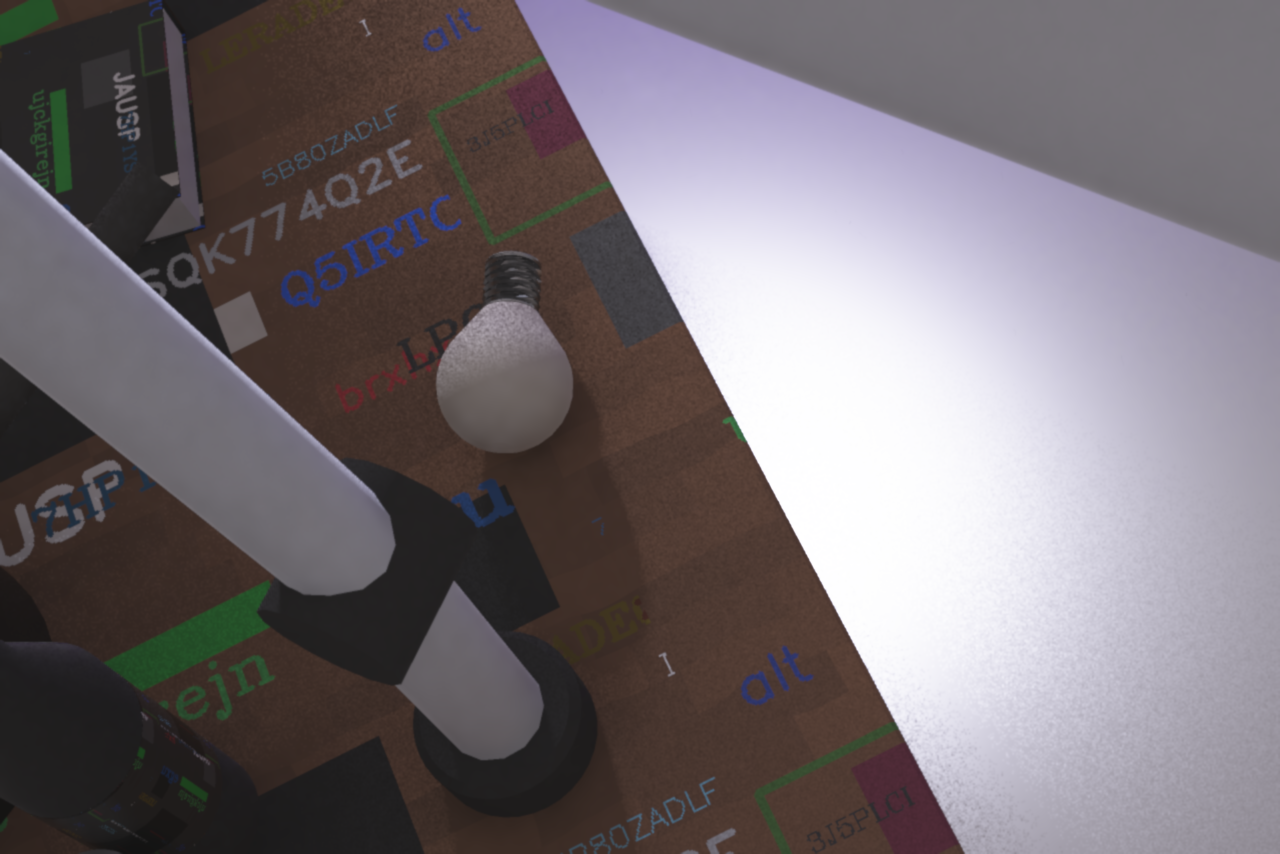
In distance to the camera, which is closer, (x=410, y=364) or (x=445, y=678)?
(x=445, y=678)

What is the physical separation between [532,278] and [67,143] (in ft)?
0.85

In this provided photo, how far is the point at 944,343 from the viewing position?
1.94 metres

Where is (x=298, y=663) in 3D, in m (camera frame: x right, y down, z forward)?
(-0.147, 0.102, 0.907)

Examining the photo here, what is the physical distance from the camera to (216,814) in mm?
842

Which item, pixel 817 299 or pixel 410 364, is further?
pixel 817 299

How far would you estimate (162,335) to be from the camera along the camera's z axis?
1.911 ft

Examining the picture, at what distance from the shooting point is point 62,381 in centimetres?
57.0

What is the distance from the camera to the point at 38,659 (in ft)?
2.42

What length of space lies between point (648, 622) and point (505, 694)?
104 millimetres

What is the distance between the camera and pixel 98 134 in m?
1.02

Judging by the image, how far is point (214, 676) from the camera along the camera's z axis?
35.96 inches

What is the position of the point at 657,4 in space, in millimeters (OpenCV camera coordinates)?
(2, -53, 266)

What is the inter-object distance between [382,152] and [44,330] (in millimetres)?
476

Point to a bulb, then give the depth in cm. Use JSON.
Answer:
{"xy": [506, 364], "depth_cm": 88.2}

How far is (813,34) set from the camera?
0.851ft

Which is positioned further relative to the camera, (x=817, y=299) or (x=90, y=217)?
(x=817, y=299)

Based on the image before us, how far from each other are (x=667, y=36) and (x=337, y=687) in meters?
1.38
